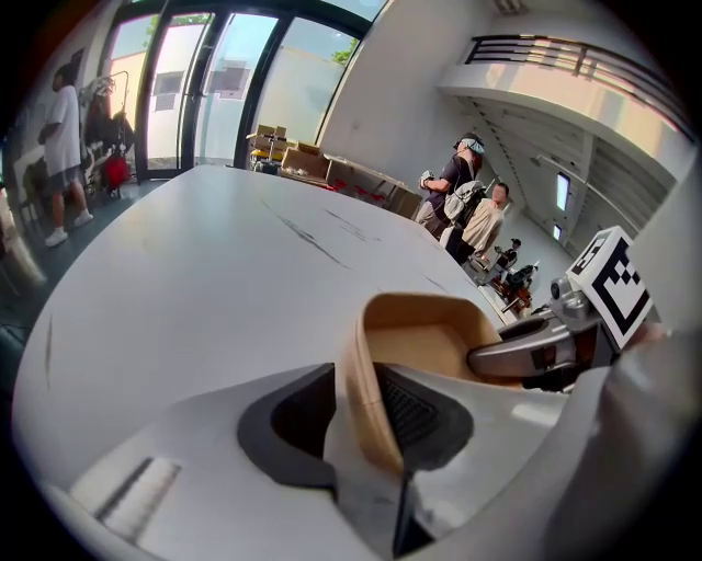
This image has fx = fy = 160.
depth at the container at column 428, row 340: 13.8 centimeters
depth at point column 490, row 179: 280.7 centimeters
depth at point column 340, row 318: 15.1 centimeters
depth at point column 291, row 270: 16.7 centimeters
